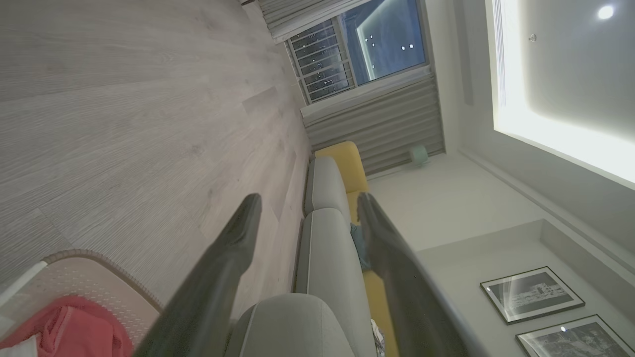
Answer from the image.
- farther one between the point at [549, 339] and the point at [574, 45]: the point at [574, 45]
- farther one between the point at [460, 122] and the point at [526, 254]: the point at [460, 122]
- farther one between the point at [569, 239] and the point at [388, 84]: the point at [388, 84]
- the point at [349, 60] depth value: 12 feet
